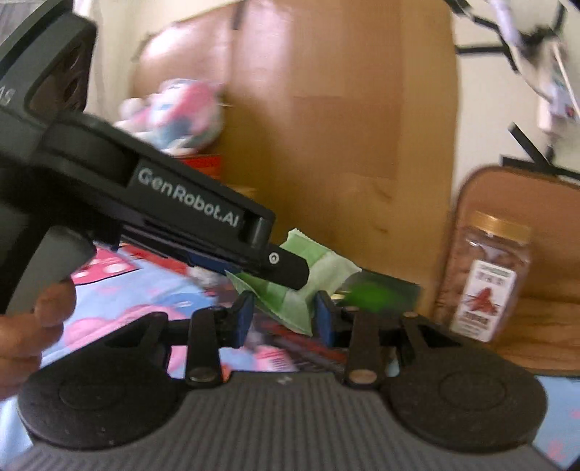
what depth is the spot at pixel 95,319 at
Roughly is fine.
around 284 mm
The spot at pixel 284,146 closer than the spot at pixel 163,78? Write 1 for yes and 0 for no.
1
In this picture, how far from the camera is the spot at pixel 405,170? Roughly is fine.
around 366 mm
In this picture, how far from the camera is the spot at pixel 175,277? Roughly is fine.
around 424 mm
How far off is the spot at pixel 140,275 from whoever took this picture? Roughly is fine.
around 417 mm
